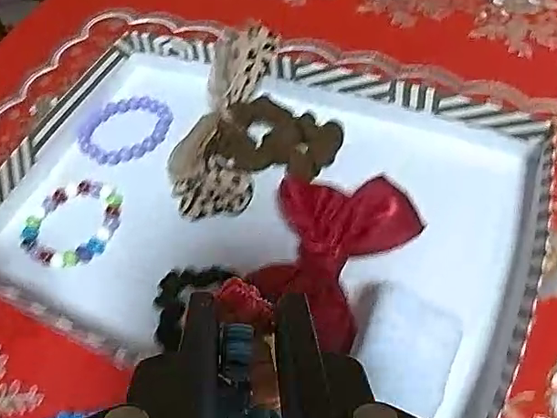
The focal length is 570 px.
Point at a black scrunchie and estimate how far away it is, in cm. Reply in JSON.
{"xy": [171, 283], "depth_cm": 30.8}
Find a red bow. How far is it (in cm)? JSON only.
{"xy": [338, 225], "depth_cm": 30.8}
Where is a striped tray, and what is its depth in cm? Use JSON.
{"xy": [475, 167], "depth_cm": 34.1}
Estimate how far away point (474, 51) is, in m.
0.423
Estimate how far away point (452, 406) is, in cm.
24.8
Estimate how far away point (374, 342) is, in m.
0.234
